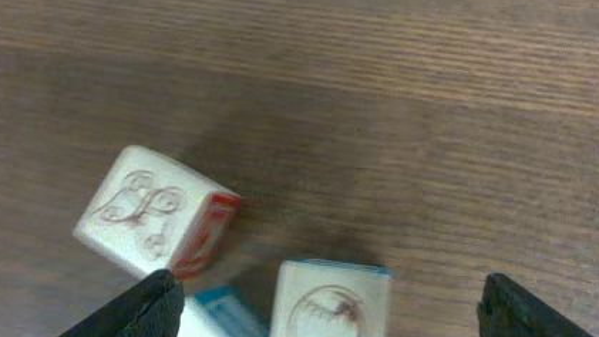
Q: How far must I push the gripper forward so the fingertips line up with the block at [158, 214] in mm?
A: ~39 millimetres
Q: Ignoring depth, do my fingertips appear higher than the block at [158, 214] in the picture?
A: no
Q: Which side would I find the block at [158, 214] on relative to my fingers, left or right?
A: left
